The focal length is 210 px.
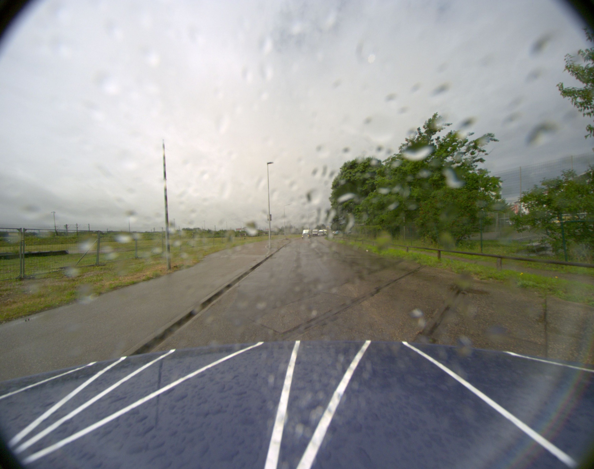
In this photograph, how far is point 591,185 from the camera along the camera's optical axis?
25.1 ft

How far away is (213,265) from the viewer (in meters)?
10.8

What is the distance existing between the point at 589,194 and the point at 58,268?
78.4ft

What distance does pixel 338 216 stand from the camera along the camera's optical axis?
4058cm

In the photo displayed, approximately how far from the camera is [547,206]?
26.2 ft

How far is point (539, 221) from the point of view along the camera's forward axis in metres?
7.74

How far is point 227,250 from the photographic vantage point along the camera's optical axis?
20.2 metres

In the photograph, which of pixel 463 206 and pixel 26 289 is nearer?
pixel 26 289

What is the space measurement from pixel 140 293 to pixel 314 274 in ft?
18.6

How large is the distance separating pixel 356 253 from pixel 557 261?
880 centimetres

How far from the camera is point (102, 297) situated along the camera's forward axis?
5.63 metres

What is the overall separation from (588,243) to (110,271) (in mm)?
19279

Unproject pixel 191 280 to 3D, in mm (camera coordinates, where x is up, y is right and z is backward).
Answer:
(-1569, -3827, -7444)

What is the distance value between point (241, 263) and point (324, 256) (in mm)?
5174

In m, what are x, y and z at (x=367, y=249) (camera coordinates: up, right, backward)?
(-0.93, 5.26, -15.87)

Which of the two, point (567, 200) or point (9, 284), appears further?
point (9, 284)

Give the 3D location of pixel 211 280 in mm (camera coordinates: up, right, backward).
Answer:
(-1545, -3060, -7360)

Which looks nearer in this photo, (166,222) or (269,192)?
(166,222)

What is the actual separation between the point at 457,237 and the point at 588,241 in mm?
5450

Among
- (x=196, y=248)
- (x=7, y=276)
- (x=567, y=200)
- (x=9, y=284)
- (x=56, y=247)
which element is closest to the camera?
(x=567, y=200)

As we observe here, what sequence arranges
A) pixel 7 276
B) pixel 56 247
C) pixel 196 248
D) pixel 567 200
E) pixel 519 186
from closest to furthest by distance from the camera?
pixel 567 200, pixel 7 276, pixel 519 186, pixel 196 248, pixel 56 247

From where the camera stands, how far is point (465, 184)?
15.3 m

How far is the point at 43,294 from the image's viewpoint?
6349 mm
